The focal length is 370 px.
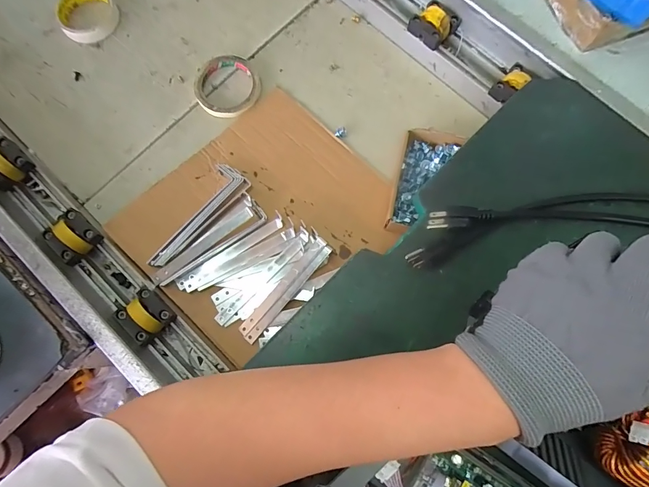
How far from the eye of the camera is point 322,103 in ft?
1.878

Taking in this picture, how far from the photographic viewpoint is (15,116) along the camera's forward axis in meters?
0.572

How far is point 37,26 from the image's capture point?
0.604 meters

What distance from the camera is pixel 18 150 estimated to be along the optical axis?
0.496 m

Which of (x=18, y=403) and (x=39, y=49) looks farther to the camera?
(x=39, y=49)

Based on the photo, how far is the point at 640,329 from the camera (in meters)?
0.181

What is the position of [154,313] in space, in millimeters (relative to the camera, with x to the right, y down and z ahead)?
(-204, 84, 441)

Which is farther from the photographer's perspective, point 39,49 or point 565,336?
point 39,49

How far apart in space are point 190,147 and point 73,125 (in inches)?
6.69

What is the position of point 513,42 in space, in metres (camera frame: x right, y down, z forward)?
(0.253, -0.267, 0.522)

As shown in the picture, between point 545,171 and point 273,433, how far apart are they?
1.405ft

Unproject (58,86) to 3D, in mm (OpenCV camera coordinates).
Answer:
(-399, -234, 575)

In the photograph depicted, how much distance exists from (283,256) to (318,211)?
0.271 ft

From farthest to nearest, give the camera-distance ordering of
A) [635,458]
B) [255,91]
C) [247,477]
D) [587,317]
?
1. [255,91]
2. [635,458]
3. [247,477]
4. [587,317]

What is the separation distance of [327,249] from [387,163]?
0.535ft

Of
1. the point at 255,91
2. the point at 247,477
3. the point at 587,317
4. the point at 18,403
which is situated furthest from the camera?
the point at 255,91

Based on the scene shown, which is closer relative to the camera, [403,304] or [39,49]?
[403,304]

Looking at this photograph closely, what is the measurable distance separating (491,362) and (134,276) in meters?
0.428

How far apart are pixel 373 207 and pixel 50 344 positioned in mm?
424

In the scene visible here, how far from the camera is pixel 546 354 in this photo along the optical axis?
195 millimetres

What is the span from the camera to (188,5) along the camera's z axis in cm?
62.2

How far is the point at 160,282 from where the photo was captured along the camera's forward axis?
1.608 ft

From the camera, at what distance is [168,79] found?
1.917 ft
